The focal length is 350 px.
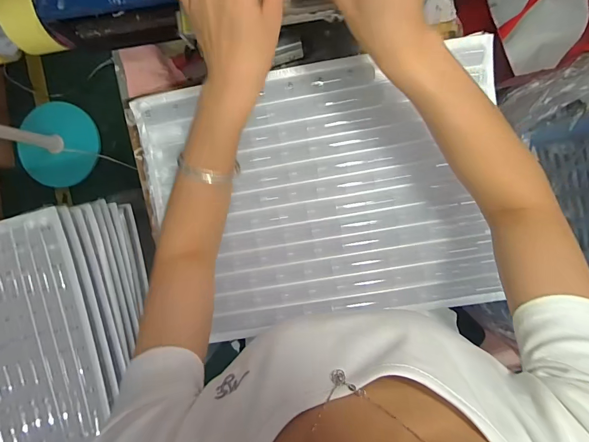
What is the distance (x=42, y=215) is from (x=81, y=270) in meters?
0.116

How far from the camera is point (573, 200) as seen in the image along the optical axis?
723 millimetres

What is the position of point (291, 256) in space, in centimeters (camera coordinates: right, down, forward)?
(-0.4, 4.8, 46.8)

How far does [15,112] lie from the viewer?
1191 millimetres

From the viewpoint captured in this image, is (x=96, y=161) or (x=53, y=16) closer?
(x=53, y=16)

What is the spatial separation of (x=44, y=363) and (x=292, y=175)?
0.564 metres

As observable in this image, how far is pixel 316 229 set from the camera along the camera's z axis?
0.460 m

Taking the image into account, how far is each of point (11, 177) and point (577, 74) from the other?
1.623 meters

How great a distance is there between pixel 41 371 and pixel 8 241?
0.237 metres

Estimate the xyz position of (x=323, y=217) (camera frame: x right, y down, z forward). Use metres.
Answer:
(0.039, -0.004, 0.458)

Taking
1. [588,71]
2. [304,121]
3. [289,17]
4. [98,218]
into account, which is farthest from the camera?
[98,218]

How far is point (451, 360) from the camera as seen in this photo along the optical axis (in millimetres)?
241

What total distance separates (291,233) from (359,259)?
0.317 feet

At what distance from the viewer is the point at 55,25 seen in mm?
398

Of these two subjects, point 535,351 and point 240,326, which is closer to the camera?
point 535,351

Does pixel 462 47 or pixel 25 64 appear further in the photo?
pixel 25 64

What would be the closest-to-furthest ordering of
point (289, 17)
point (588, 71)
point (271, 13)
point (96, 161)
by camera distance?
point (271, 13) → point (289, 17) → point (588, 71) → point (96, 161)

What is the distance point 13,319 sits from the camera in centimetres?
60.4

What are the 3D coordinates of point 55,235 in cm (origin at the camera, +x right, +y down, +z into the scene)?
(-42.1, 2.5, 61.4)

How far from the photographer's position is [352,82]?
43.7cm

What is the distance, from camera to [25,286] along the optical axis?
610 millimetres

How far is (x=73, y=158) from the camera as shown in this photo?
45.09 inches

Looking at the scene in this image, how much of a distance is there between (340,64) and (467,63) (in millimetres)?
165
